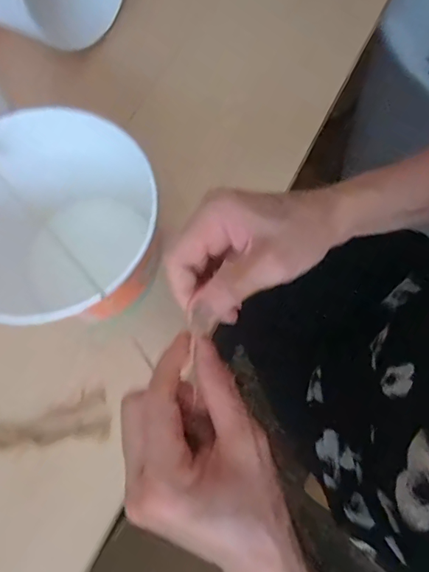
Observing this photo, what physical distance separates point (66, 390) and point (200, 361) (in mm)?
198

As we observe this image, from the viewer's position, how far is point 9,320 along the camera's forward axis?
0.938 feet

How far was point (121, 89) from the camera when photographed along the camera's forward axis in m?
0.59

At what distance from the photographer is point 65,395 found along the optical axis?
1.336 ft

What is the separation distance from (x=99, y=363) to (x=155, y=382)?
0.19 m

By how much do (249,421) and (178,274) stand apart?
96mm

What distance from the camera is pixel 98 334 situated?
0.45 metres

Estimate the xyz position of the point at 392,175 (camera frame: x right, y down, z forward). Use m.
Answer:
(0.133, -0.084, 0.308)

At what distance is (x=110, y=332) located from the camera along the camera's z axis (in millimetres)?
448

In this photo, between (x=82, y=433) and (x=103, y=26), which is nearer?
(x=82, y=433)

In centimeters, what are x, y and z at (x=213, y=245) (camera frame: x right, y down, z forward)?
(0.0, -2.7, 27.0)

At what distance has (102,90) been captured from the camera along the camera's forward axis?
1.886 ft

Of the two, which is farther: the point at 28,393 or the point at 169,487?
the point at 28,393

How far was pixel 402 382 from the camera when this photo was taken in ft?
1.10

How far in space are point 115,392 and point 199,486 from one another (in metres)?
0.19

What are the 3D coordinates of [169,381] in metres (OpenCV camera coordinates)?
(-0.026, 0.054, 0.259)

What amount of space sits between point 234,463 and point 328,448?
0.888 feet

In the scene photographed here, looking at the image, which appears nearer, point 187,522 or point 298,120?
point 187,522

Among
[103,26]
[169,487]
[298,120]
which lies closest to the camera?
[169,487]

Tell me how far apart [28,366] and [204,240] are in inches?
10.81

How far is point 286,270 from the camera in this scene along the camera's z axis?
0.26 metres

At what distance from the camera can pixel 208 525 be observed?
0.24m

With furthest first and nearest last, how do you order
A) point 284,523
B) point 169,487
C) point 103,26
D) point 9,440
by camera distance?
point 103,26 > point 9,440 > point 284,523 > point 169,487
